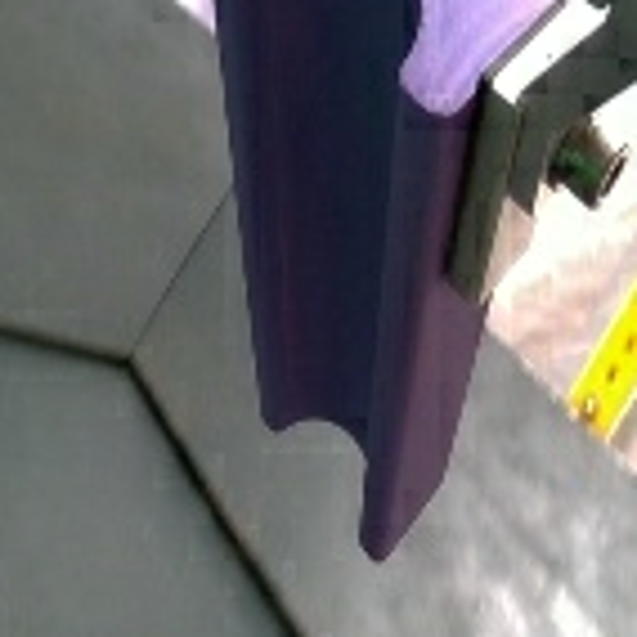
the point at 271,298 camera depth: 19.7 cm
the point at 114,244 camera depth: 44.1 cm
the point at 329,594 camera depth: 36.6 cm
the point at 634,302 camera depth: 47.7 cm
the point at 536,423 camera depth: 42.8 cm
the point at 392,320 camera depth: 14.7 cm
